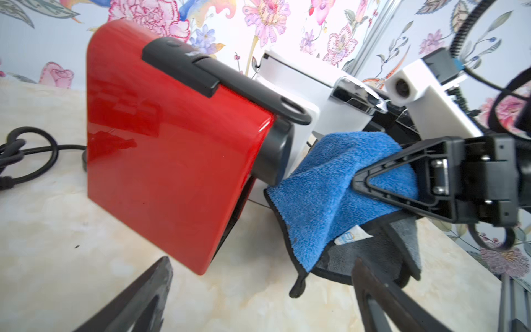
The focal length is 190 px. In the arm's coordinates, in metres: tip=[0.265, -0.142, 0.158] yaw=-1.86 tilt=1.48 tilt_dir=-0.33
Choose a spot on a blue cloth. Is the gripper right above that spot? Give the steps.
Blue cloth: pixel (324, 190)
Spot straight below the gripper: below the image
Error right in the image ≈ 0.055 m
Error up in the image ≈ 0.072 m
Image right, in the arm's axes = (cos(yaw), sin(yaw)) = (cos(-1.86), sin(-1.86)) = (-0.285, -0.958)
Image up, in the arm's axes = (-sin(yaw), cos(yaw)) = (0.958, -0.285)
Move = error right * image right + error up * image up = 0.055 * (-0.285, -0.958) + 0.072 * (0.958, -0.285) = (0.053, -0.073) m
New position = tip + move = (0.265, -0.142) + (0.053, -0.073) = (0.318, -0.215) m
Distance to move = sqrt(0.053^2 + (-0.073)^2) = 0.090 m
Lined up (within 0.02 m)? 0.090 >= 0.02, so no
